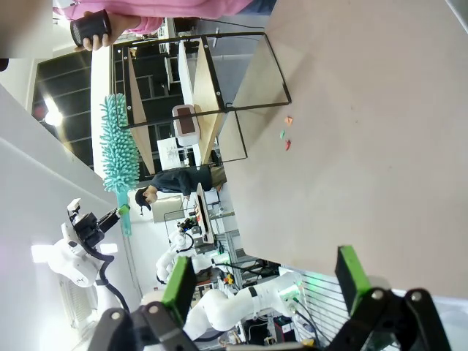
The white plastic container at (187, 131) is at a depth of 773mm.
